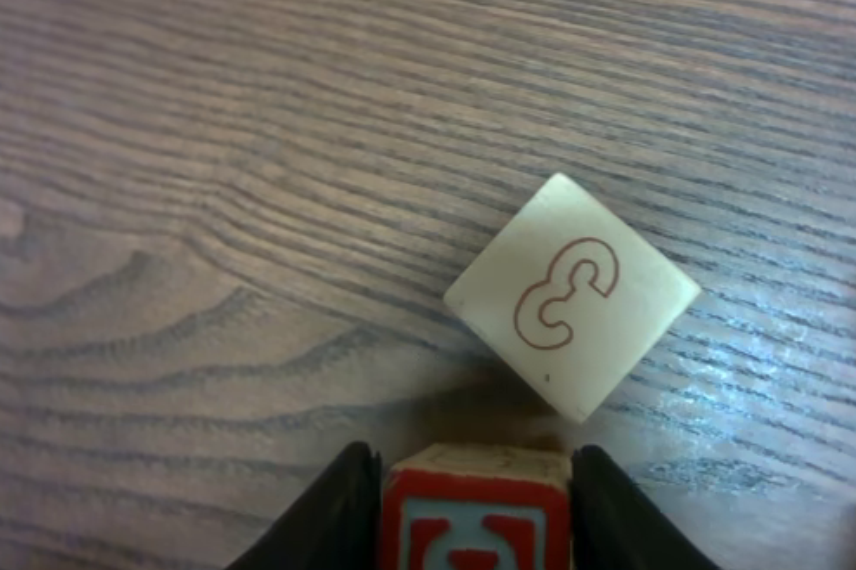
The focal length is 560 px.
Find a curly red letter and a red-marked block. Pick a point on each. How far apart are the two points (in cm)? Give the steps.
Curly red letter: pixel (572, 319), depth ≈ 8.8 cm
Red-marked block: pixel (472, 532), depth ≈ 7.6 cm
Difference across the image ≈ 3.2 cm
Depth difference = 8.8 - 7.6 = 1.2 cm
Straight-line distance = √(difference across the image² + depth difference²) = √(3.2² + 1.2²) = 3.4 cm
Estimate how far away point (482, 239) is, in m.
0.125
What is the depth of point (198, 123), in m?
0.142
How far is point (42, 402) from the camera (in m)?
0.135
